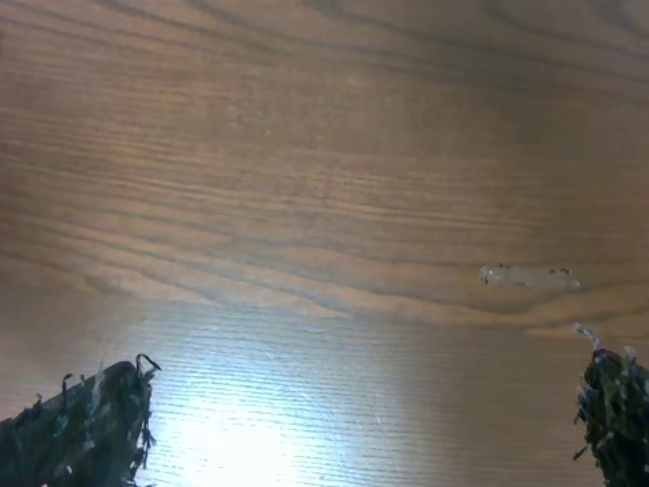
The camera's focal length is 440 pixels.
Distance, pixel (269, 135) to pixel (488, 351)? Measure in centimetres. No need to be exact. Answer in a sentence. Answer: From pixel (269, 135) to pixel (488, 351) it is 24 cm.
Guess how far pixel (575, 403) is from the lens. Measure in centimetres. No need to be exact. Answer in a sentence. Answer: Judging by eye, pixel (575, 403) is 34 cm from the camera.
Say whether pixel (365, 177) is located less than 10 cm from the camera that shot this. Answer: no
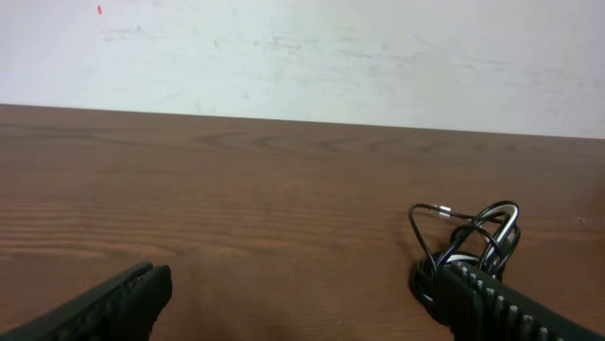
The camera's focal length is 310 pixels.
Distance, pixel (9, 149) to the pale wall at pixel (302, 57)? Measure in centimetres. No need to be exact. Answer in a sentence. Answer: From pixel (9, 149) to the pale wall at pixel (302, 57) it is 46 cm.
Guess how far the pale wall at pixel (302, 57) is from the lens. Measure in centimetres. No need to be exact. Answer in a sentence. Answer: Judging by eye, the pale wall at pixel (302, 57) is 56 cm from the camera.
Say whether pixel (506, 128) is located less than 50 cm from the camera that shot this. Answer: no
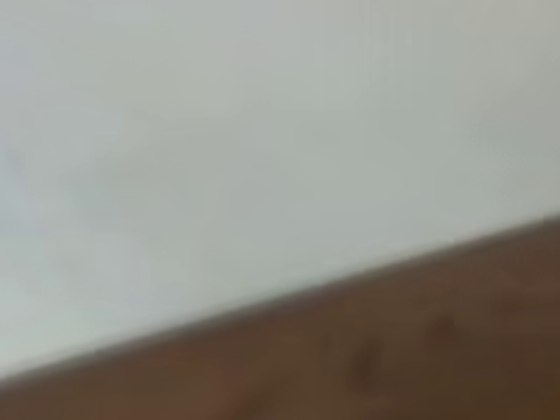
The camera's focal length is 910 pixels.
Distance, pixel (256, 186) to pixel (329, 351)? Measure in centimetres. No need to be exact. Answer in a sentence. Answer: From pixel (256, 186) to pixel (329, 351) it is 14 cm.
Guess how far pixel (329, 351) is from the lens. Measure in centimetres. No need to be exact. Answer in a sentence. Answer: Judging by eye, pixel (329, 351) is 66 cm from the camera.
Say whether pixel (256, 186) is located less than 80 cm from the camera that shot this. Answer: yes
